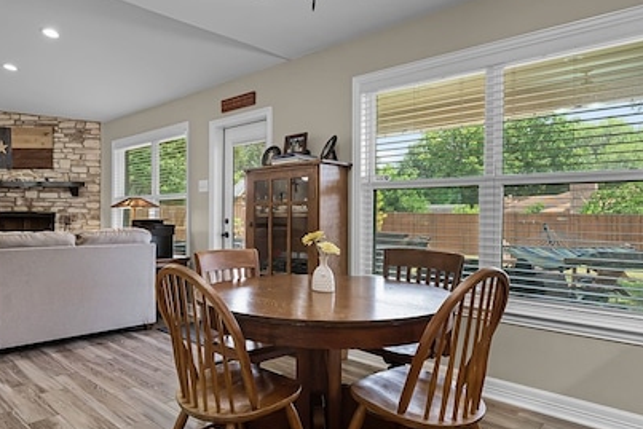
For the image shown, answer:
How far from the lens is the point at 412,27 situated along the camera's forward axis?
349cm

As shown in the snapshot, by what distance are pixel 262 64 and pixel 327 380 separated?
129 inches

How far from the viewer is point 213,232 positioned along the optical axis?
512cm

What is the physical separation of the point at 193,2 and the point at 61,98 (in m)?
3.86

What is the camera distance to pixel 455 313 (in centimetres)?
154

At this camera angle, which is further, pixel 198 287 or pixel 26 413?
pixel 26 413

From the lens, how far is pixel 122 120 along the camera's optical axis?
663 centimetres

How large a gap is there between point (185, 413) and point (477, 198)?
234 centimetres

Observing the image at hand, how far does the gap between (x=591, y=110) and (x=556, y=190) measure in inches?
18.1

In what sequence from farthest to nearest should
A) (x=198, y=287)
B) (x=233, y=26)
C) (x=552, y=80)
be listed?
(x=233, y=26)
(x=552, y=80)
(x=198, y=287)

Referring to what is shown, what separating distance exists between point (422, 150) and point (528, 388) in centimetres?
169

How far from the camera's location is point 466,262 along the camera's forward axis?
128 inches

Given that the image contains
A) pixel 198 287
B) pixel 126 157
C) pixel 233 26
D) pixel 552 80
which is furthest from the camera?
pixel 126 157

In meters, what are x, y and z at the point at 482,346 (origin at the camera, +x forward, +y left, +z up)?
(1.58, -0.52, -0.44)

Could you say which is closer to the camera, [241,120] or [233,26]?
[233,26]

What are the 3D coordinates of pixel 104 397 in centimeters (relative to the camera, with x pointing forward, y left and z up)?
(257, 130, -110)

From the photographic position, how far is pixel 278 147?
4278 millimetres

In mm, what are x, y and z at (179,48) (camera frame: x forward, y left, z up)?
(4319, 1343, 1542)

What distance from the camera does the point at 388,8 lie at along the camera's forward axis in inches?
130

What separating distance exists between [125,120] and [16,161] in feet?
6.22

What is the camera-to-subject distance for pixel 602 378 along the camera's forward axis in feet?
8.66

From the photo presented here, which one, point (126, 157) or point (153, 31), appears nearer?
point (153, 31)

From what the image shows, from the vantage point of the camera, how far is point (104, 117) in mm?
6720
